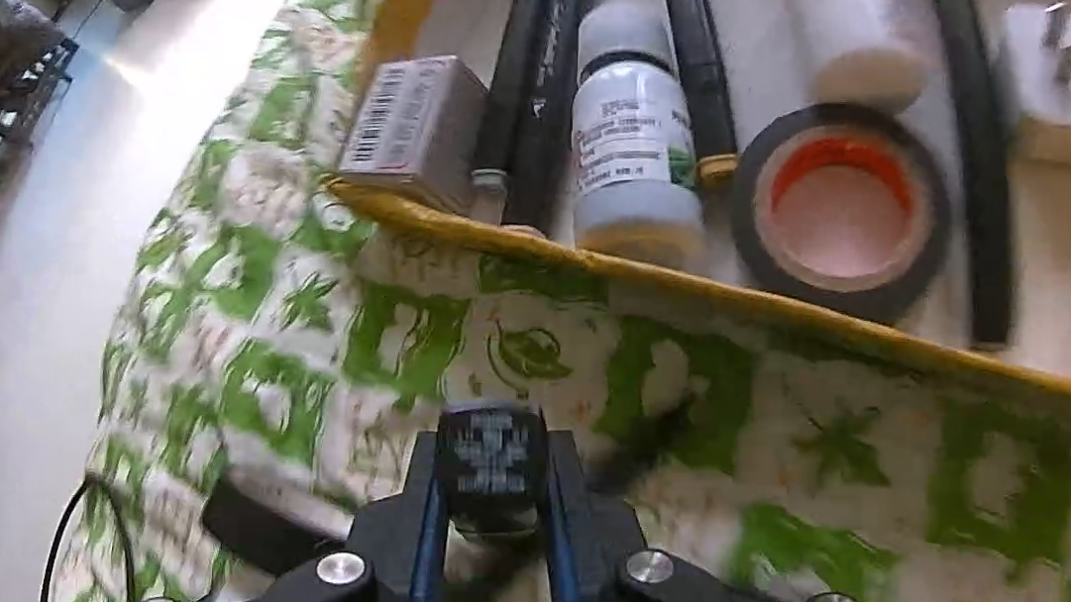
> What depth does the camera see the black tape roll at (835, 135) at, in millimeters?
140 mm.
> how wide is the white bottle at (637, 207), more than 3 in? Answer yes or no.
No.
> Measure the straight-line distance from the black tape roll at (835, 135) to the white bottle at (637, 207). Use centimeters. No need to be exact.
6 cm.
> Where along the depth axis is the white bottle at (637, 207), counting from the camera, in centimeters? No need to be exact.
14 cm.
